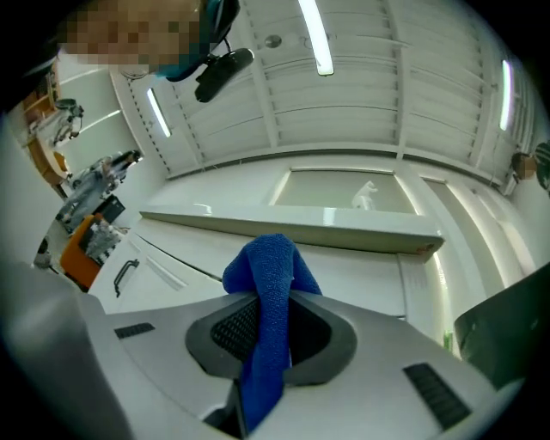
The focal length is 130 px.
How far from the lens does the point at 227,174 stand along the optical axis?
80.53 inches

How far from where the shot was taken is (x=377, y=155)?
5.029 ft

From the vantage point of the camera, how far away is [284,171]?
5.593 feet

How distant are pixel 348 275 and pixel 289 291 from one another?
114 millimetres

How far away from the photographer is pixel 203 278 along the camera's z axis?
0.658ft

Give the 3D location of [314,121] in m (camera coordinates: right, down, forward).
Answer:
(0.584, -1.493, 1.540)

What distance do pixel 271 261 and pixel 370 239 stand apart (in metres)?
0.153

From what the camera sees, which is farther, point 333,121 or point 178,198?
point 178,198

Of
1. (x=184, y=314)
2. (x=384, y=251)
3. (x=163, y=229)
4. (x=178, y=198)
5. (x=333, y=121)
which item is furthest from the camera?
(x=178, y=198)

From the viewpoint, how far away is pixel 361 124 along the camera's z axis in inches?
52.22

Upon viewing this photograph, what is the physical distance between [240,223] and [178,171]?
4391mm

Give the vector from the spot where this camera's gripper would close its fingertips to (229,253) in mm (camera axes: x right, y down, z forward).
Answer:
(-76, 0, 125)

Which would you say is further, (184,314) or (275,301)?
(275,301)

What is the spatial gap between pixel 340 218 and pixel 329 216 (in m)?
0.017

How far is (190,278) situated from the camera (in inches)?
8.15

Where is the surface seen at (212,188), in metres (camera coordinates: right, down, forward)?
(-0.904, -0.527, 1.753)

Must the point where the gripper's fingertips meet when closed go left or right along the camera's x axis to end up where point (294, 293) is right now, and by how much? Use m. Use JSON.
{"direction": "right", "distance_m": 0.022}

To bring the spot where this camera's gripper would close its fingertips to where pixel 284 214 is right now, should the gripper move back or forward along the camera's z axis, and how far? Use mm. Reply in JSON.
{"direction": "forward", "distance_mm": 105}

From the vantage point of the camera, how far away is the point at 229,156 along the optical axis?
2.360 meters

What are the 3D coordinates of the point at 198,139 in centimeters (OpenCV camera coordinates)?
(-174.0, -193.7, 238.6)

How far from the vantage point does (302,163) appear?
1.871 metres

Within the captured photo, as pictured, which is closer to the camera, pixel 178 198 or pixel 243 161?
pixel 178 198

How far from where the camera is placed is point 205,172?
8.586ft

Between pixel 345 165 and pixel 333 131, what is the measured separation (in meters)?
0.541

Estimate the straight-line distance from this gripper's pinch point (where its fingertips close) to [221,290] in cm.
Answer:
11.4

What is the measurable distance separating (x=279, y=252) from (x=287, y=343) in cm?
7.0

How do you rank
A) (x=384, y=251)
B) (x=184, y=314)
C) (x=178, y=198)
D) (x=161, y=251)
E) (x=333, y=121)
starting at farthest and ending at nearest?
1. (x=178, y=198)
2. (x=333, y=121)
3. (x=161, y=251)
4. (x=384, y=251)
5. (x=184, y=314)
